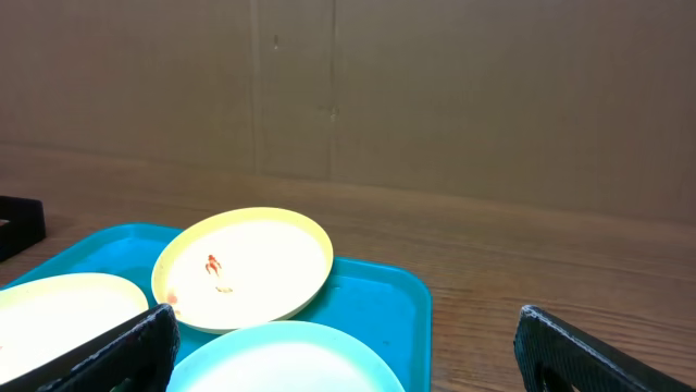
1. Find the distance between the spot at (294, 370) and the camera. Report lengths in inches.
11.0 inches
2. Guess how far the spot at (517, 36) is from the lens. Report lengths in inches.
20.1 inches
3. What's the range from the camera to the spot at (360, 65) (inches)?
22.6 inches
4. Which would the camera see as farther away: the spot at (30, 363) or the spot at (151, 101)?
the spot at (151, 101)
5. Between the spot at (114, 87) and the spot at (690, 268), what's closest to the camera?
the spot at (690, 268)
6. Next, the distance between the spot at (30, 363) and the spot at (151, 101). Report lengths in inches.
20.6 inches
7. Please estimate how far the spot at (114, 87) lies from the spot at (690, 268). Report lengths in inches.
38.1 inches
